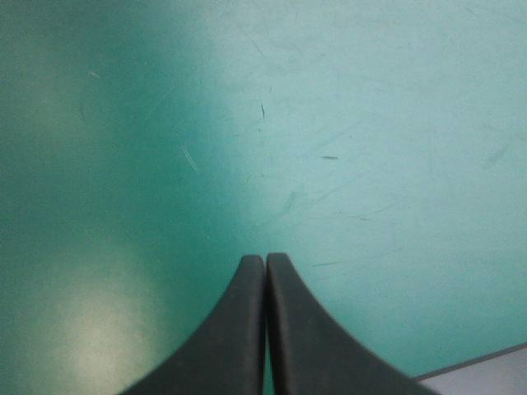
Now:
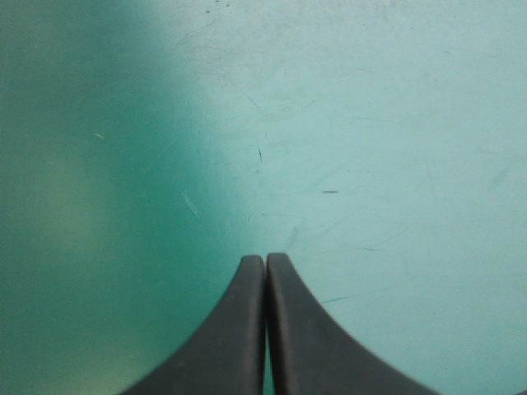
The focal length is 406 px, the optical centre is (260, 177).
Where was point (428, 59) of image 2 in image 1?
[449, 16]
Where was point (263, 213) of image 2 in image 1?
[262, 174]
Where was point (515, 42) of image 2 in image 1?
out of view
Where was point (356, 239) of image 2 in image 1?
[351, 207]
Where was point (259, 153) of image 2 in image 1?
[262, 110]
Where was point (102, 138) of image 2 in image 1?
[96, 78]
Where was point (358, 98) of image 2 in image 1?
[370, 56]
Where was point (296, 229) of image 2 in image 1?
[293, 192]
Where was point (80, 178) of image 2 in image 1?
[74, 122]
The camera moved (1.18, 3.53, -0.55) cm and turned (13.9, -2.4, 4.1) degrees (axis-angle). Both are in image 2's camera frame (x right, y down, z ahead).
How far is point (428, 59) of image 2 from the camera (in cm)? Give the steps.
Same point in image 1: (449, 16)
Lens distortion: small
Without the rotation = (449, 16) rotated by (-13.9, 2.4, -4.1) degrees = (449, 107)
Parallax in y = 107 − 59 = 48 px
Pixels from centre = 107 − 177 = -70 px
Depth = (focal length × move down − pixels from centre × move ahead) ÷ parallax = (406 × 3.53 − (-70) × (-0.55)) ÷ 48 = (1433.18 − 38.5) ÷ 48 = 1394.68 ÷ 48 = 29.1 cm
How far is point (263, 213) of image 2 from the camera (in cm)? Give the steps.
Same point in image 1: (262, 174)
Lens distortion: small
Without the rotation = (262, 174) rotated by (-13.9, 2.4, -4.1) degrees = (283, 274)
Parallax in y = 274 − 213 = 61 px
Pixels from centre = 274 − 177 = 97 px
Depth = (focal length × move down − pixels from centre × move ahead) ÷ parallax = (406 × 3.53 − 97 × (-0.55)) ÷ 61 = (1433.18 − (-53.35)) ÷ 61 = 1486.53 ÷ 61 = 24.4 cm
